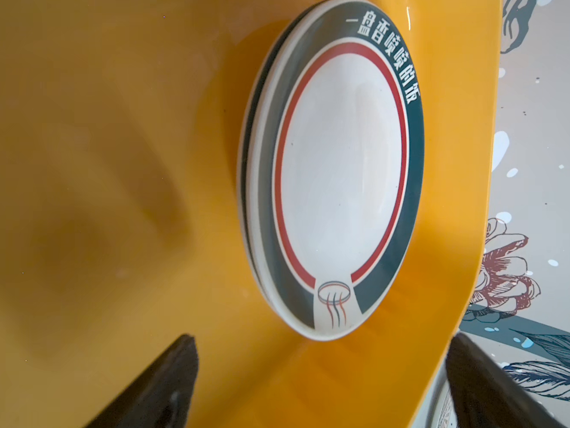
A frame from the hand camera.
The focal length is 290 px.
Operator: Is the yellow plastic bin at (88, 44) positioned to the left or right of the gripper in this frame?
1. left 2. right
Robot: 1
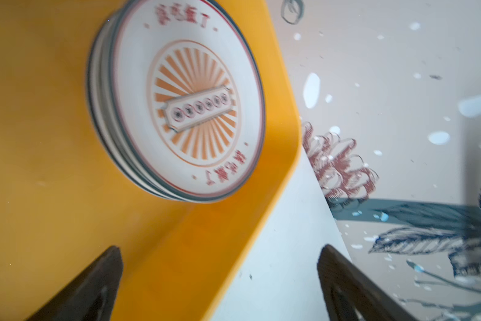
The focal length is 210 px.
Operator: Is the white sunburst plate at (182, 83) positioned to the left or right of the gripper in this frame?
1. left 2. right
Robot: 1
